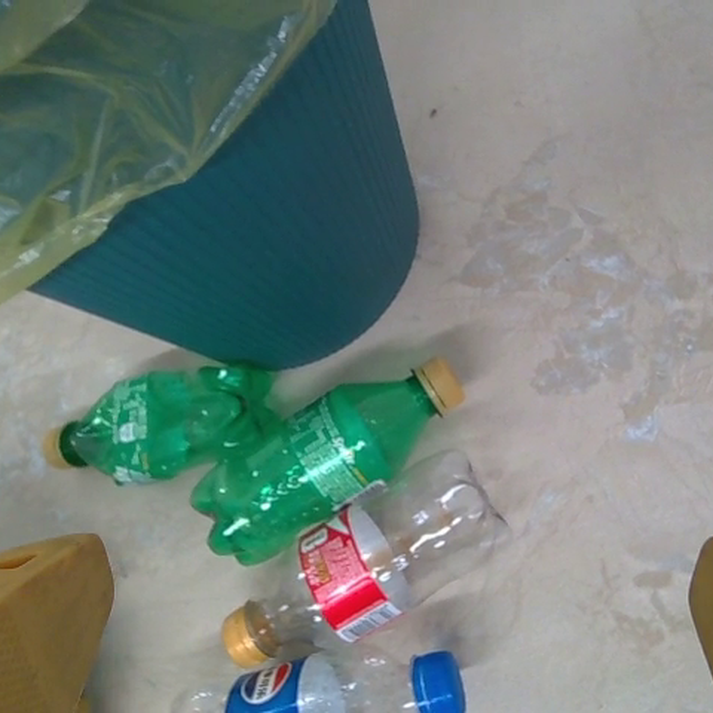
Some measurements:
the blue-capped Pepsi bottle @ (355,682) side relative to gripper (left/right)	Left.
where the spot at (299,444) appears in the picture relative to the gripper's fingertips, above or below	Above.
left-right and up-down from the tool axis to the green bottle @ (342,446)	0.031 metres to the left; 0.106 metres down.
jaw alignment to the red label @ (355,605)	0.022 metres to the left; 0.162 metres down.
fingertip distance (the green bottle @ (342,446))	0.210 metres.
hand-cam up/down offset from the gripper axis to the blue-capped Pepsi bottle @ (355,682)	0.214 metres down.
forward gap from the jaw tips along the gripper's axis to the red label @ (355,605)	0.127 metres.
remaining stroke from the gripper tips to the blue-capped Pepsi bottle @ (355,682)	0.122 metres.
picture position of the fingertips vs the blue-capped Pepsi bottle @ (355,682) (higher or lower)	Higher.
